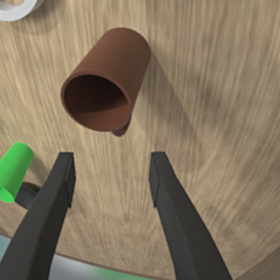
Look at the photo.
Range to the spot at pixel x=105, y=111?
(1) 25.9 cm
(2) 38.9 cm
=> 1
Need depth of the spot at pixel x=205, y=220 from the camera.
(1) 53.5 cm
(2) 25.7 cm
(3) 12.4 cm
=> 1
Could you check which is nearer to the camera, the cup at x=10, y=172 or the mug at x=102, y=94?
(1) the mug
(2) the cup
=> 1
